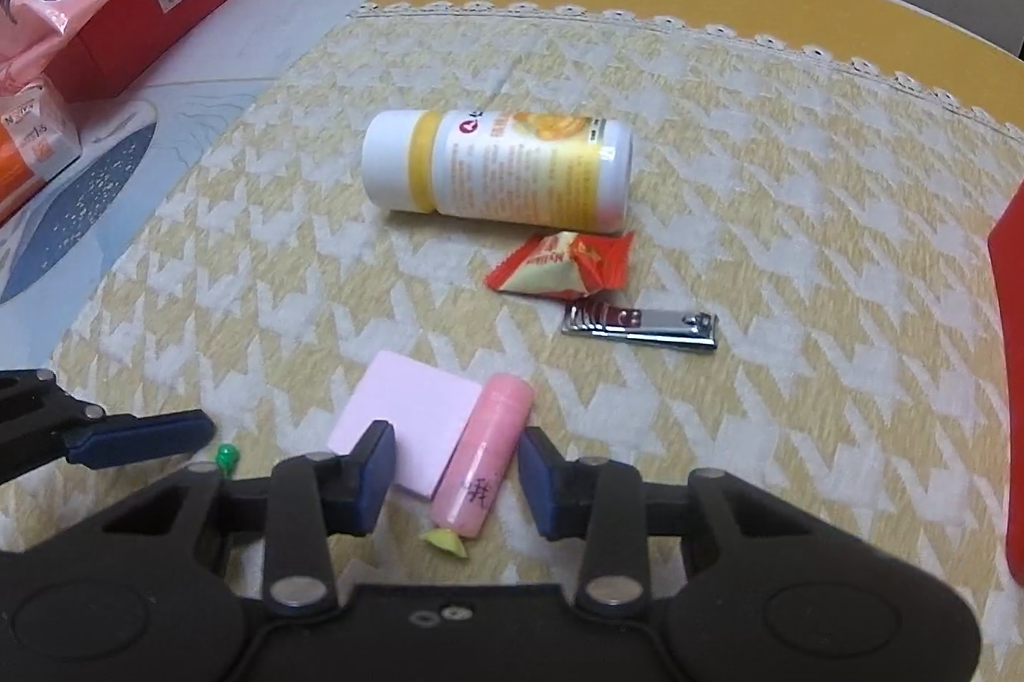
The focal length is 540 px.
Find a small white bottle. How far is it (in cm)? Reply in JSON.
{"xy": [551, 171], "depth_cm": 18.8}
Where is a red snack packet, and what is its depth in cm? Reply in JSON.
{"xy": [568, 265], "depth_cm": 18.4}
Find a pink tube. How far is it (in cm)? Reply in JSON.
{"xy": [463, 498], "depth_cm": 15.4}
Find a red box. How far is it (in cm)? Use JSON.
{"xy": [136, 25], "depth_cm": 42.3}
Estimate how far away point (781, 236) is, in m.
0.198
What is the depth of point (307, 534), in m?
0.069
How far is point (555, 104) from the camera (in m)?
0.269
